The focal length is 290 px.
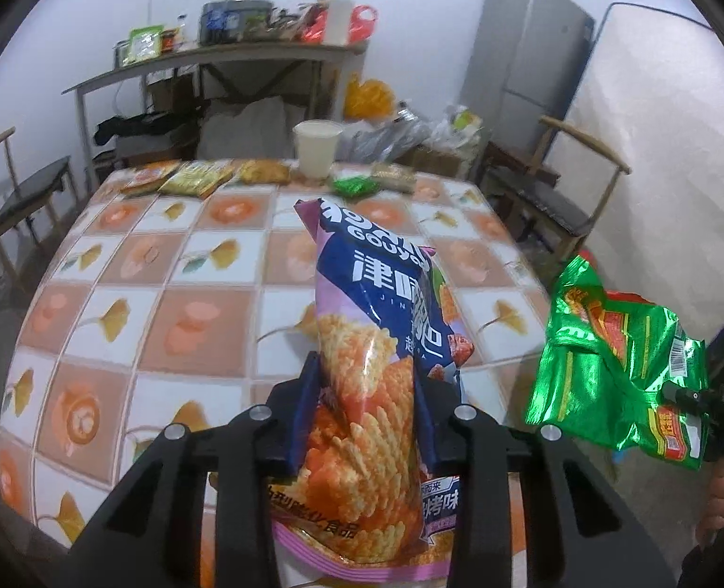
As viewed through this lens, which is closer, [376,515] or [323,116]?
[376,515]

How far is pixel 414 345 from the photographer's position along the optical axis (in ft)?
0.40

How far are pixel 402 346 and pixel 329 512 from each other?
0.224 ft

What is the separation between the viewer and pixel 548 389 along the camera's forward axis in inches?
6.76

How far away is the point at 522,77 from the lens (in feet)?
3.88

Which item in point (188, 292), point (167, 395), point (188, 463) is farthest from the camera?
point (188, 292)

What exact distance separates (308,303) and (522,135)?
1918 millimetres

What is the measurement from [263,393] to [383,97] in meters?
1.86

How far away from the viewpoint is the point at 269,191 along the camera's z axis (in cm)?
40.0

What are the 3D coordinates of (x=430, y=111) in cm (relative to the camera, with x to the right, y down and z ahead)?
(53.1, -141.4, 189.8)

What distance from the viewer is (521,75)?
3.863 ft

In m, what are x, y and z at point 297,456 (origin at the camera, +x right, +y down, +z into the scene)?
(-0.019, 0.046, 0.072)

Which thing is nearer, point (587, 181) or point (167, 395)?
point (167, 395)

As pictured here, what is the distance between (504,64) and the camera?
119.5 cm

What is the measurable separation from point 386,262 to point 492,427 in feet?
0.28

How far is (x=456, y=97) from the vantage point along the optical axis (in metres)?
1.80

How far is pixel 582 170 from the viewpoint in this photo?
1.17 metres
